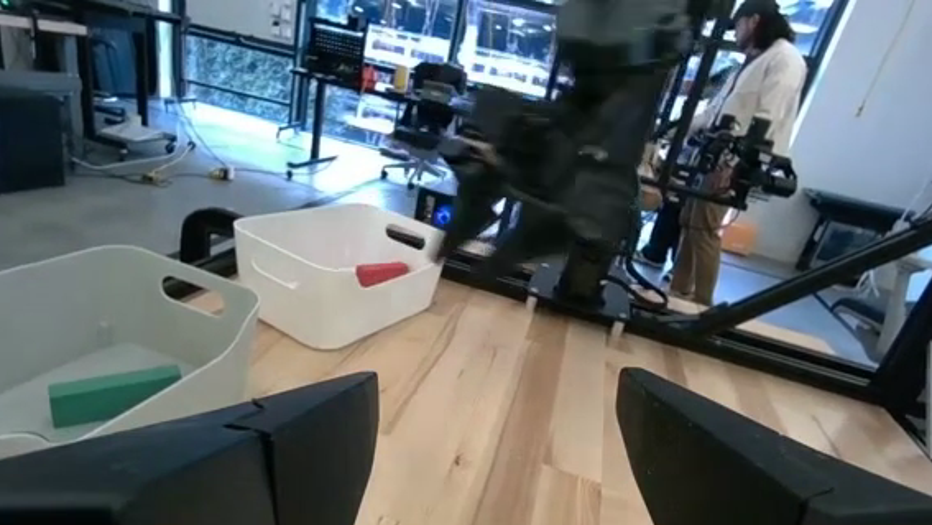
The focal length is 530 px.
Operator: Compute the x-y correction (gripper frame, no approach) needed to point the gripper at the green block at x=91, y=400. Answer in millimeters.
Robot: Shift 230 mm to the left and 112 mm down.
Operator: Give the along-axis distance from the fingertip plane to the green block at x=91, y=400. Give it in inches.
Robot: The green block at x=91, y=400: 7.3 in.
